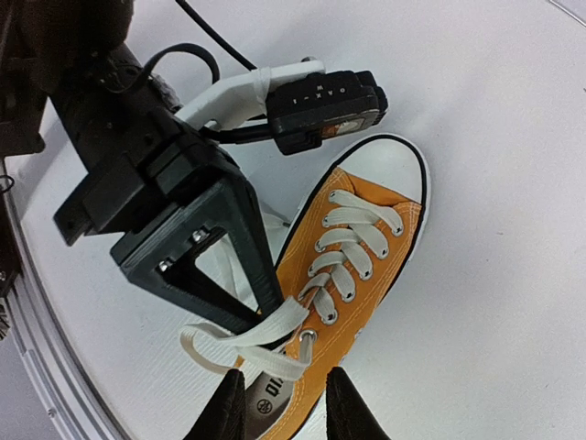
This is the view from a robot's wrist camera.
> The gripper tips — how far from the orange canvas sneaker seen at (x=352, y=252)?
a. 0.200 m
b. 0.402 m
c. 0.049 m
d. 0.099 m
d
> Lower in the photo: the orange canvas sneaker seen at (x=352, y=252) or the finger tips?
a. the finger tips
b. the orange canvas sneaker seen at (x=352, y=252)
a
